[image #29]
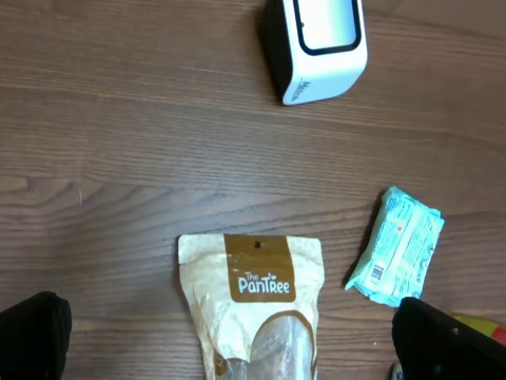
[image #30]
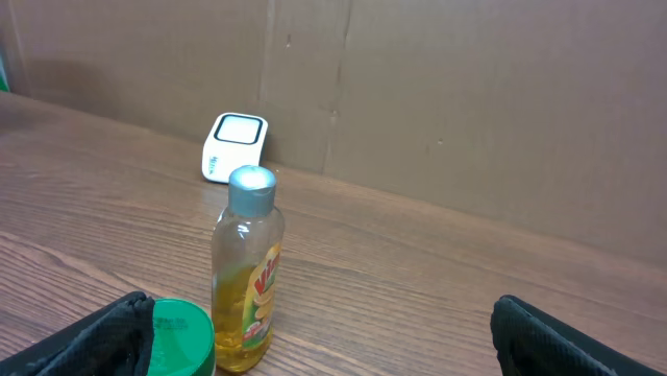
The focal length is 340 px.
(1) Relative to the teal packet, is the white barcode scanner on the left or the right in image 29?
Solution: left
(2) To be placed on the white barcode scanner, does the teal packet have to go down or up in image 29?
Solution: up
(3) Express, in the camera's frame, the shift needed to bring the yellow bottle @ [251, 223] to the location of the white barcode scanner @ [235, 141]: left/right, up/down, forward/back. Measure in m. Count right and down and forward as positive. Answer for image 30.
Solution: (-0.104, -0.098, +0.330)
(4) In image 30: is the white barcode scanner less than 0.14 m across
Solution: yep
